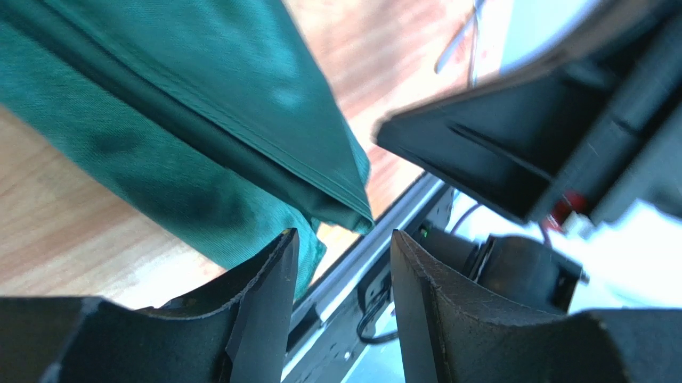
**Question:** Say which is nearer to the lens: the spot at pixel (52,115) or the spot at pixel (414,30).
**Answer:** The spot at pixel (52,115)

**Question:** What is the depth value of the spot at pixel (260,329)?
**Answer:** ~8.3 cm

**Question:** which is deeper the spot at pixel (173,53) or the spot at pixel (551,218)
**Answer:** The spot at pixel (551,218)

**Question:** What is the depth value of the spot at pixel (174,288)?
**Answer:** ~15.3 cm

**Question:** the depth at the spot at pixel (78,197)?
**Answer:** ~11.0 cm

